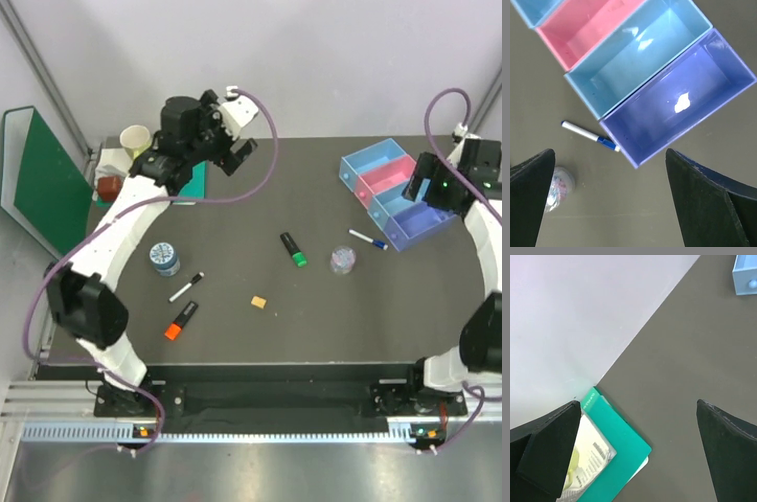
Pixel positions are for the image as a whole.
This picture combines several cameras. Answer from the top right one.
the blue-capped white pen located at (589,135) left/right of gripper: left
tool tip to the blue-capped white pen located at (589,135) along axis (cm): 12.2
